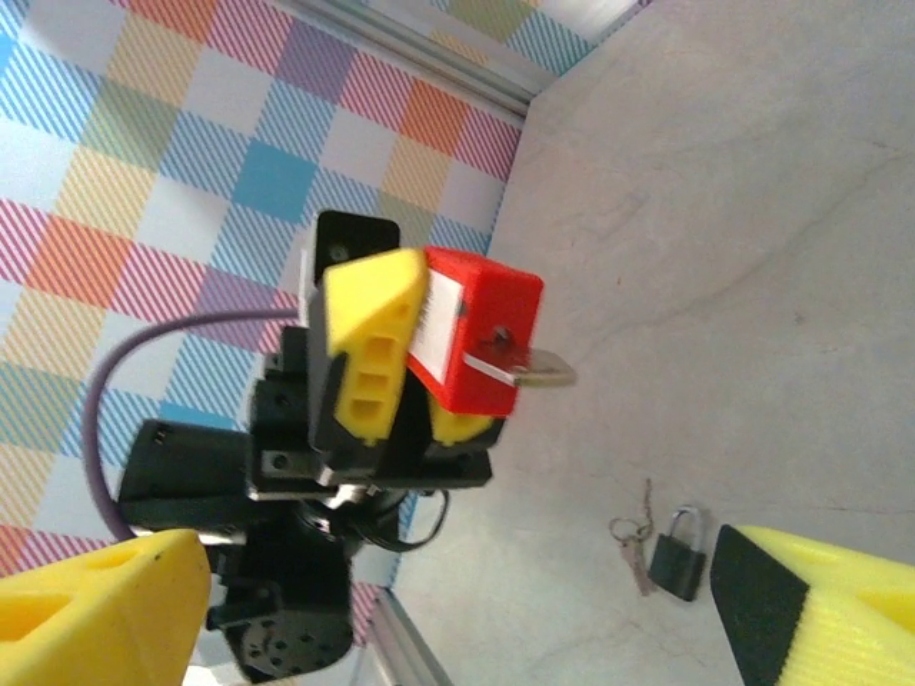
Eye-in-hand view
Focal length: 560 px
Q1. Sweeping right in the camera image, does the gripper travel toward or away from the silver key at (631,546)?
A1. toward

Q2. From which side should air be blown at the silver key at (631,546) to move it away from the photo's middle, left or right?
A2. left

